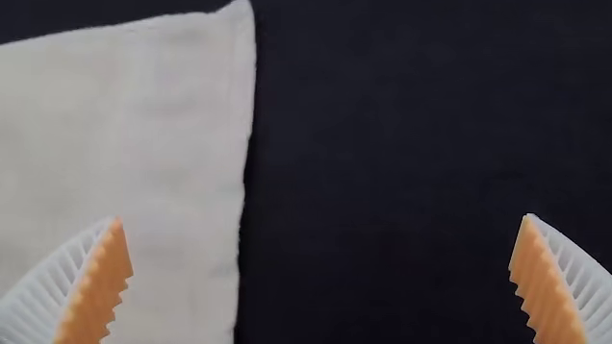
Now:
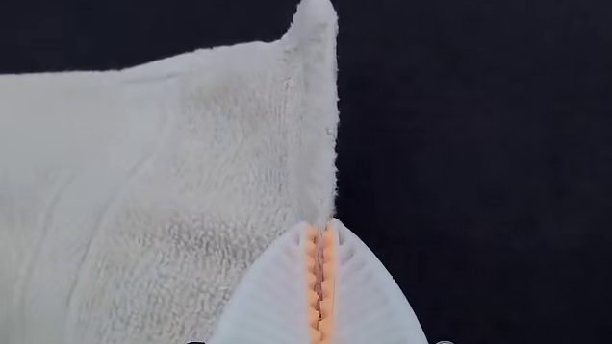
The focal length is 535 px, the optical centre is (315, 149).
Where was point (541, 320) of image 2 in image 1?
[382, 103]
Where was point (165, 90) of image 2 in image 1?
[142, 27]
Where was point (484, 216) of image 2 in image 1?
[337, 55]
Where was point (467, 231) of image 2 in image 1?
[327, 63]
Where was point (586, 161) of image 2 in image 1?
[403, 19]
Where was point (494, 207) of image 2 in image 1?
[342, 49]
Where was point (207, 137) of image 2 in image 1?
[171, 45]
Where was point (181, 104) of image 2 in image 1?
[153, 32]
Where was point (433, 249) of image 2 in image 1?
[308, 75]
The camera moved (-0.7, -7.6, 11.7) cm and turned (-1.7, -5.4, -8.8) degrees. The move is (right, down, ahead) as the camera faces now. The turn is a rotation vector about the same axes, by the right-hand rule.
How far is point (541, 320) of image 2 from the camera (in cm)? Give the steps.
Same point in image 1: (382, 103)
Lens distortion: too large to triangulate
Depth ≈ 14.0 cm
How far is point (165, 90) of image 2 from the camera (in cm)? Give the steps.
Same point in image 1: (142, 27)
Lens distortion: too large to triangulate
Depth ≈ 19.5 cm
